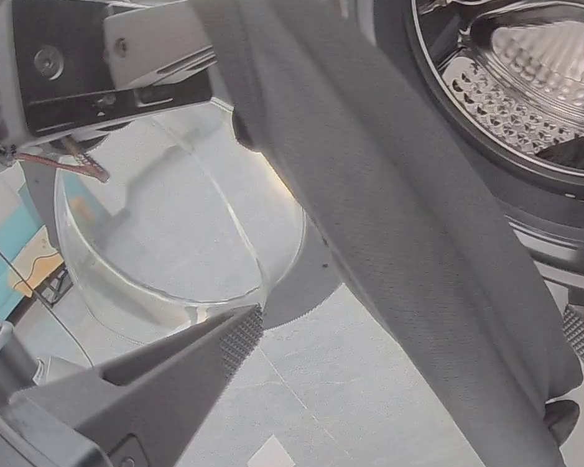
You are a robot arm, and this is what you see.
[request] I want to know how far the surface at (581, 130) is from the camera. Use metres.
[reply] 0.319
[request] Report the depth value at the surface at (569, 13). Use metres.
[reply] 0.245
[request] Need to know if the surface at (319, 428) is further from the camera than the surface at (398, 56). (Y/N)
[reply] Y
[request] What is the depth value of the surface at (526, 121) (metres)?
[reply] 0.389
[request] I'm wondering how far the surface at (398, 56) is from the surface at (526, 121). Use metres.
[reply] 0.303
[request] In this picture, how far from the camera is the surface at (214, 138) (metres)?
[reply] 0.306
[request] Please verify whether the lens is less than 2 m from the surface at (257, 392). (Y/N)
[reply] Y
